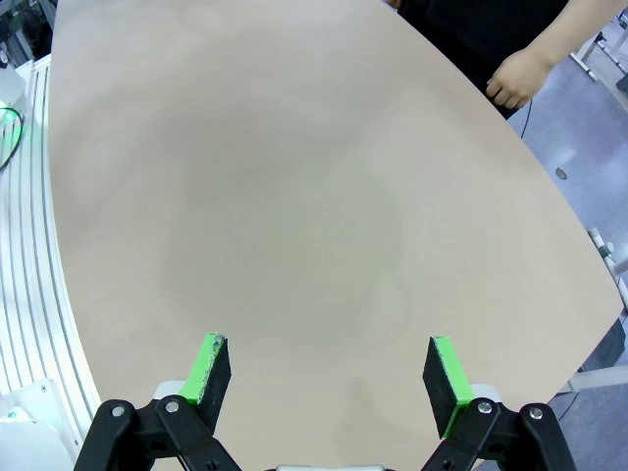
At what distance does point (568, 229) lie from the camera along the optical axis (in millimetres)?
381

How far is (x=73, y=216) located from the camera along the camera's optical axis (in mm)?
337

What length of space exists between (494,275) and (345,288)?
0.546ft

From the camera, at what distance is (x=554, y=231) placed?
14.87 inches

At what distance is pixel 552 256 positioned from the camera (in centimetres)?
36.4

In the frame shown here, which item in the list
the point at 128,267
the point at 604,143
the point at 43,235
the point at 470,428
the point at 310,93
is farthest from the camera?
the point at 604,143

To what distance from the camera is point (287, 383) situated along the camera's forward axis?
29.5 centimetres

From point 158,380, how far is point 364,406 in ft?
0.621

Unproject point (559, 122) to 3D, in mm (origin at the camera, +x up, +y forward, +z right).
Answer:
(761, 1737, 1538)

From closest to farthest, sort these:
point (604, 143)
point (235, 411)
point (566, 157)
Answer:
point (235, 411)
point (566, 157)
point (604, 143)

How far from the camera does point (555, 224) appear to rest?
0.382 meters

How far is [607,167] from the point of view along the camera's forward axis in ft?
5.418

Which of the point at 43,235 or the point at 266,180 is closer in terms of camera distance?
the point at 266,180

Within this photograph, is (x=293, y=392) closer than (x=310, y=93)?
Yes

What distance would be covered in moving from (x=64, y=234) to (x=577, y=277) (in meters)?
0.618

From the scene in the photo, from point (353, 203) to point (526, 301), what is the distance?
0.224 metres

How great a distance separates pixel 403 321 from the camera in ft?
1.064

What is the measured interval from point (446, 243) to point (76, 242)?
40.4 cm

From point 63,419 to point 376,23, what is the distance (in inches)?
30.95

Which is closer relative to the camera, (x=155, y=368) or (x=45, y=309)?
(x=155, y=368)

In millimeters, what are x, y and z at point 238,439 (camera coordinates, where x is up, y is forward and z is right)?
(-172, 273, -66)

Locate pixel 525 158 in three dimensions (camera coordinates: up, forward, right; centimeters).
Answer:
(11.8, 41.7, 29.1)

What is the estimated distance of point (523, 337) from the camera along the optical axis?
12.79 inches
